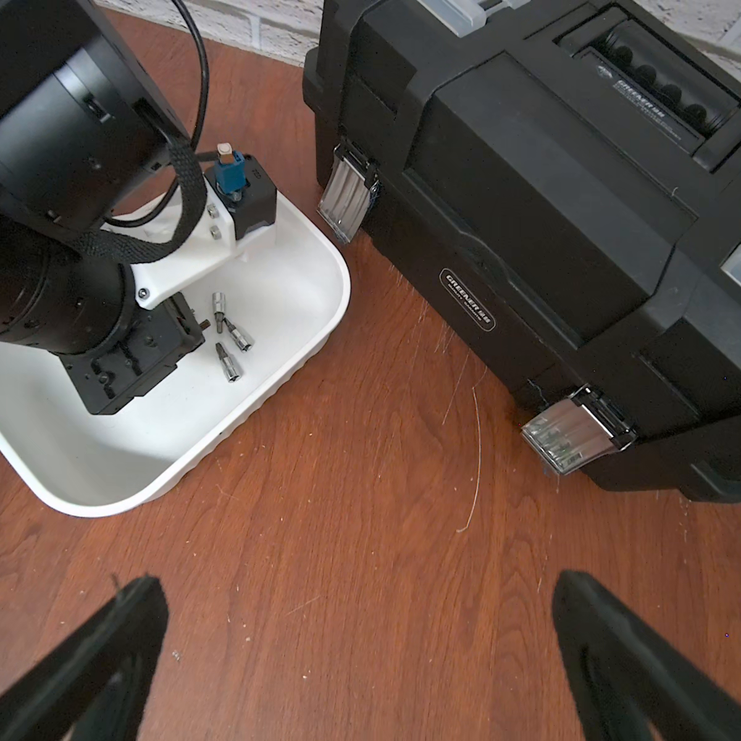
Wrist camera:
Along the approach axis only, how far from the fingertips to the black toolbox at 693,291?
5.7 inches
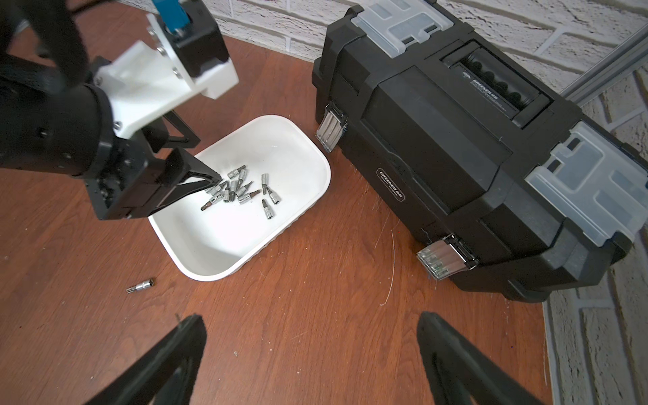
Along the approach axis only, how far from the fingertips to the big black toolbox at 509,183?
5.8 inches
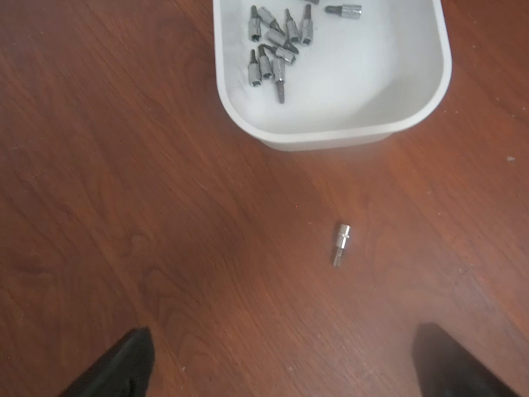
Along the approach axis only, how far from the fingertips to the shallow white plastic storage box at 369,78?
8.6 inches
